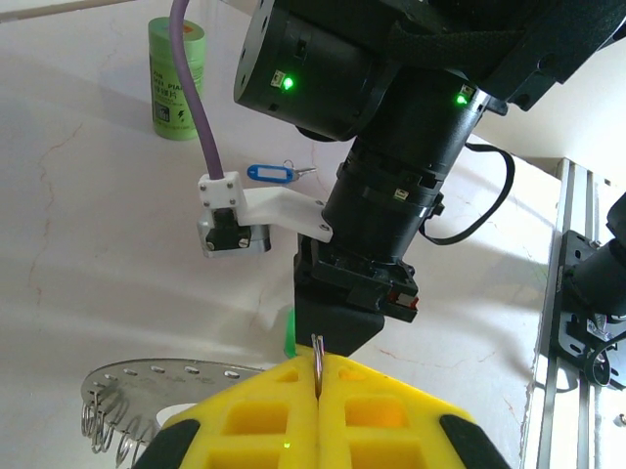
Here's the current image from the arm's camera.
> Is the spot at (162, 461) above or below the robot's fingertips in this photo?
below
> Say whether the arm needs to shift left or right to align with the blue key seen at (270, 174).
left
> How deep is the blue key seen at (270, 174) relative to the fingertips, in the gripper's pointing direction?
32.4 centimetres
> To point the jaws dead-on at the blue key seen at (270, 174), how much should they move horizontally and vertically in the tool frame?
left by 5.0 centimetres, down by 4.7 centimetres
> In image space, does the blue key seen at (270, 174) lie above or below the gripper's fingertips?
above
